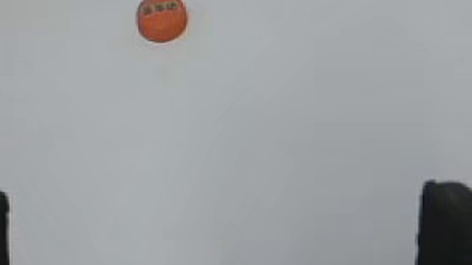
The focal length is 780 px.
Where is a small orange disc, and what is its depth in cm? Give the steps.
Pixel: (162, 16)
Edges: (137, 18), (186, 18)
Size in pixels = 186 - 137 = 49 px
True size ~ 2.9 cm
Depth = focal length * true size / size in pixels = 780 * 2.9 / 49 = 46.2 cm
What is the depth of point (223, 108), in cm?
42.8
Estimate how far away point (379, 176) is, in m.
0.401
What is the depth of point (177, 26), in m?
0.455
